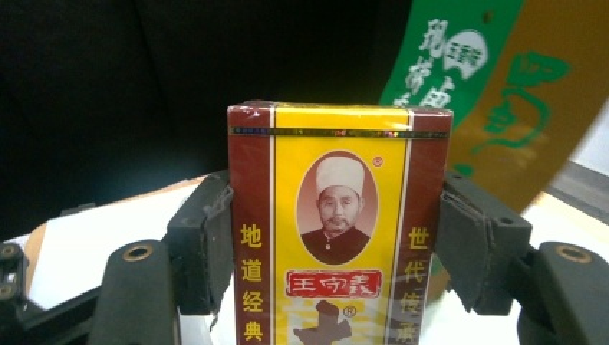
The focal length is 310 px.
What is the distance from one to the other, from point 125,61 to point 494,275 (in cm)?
114.4

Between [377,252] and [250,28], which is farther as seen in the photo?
[250,28]

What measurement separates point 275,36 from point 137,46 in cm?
45.6

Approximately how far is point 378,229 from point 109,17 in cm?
109.6

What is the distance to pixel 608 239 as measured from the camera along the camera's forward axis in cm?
32.8

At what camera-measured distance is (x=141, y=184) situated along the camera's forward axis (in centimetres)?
121.6

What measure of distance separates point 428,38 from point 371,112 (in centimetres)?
16.3

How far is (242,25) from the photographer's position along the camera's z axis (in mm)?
1066

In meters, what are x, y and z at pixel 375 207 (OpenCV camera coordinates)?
(0.020, 0.010, 0.089)

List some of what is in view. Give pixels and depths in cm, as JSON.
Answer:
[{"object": "yellow-and-maroon box", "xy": [338, 230], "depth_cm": 9.1}]

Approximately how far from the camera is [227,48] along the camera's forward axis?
1.086 meters

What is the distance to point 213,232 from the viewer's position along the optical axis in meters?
0.074

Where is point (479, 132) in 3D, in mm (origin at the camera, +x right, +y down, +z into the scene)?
(88, -20, 156)

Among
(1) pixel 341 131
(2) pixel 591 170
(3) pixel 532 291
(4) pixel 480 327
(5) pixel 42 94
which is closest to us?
(3) pixel 532 291

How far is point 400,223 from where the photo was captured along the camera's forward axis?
0.296 ft

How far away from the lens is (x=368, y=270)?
0.094 m

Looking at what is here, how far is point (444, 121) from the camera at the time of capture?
0.083 m

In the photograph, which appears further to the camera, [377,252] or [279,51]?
[279,51]
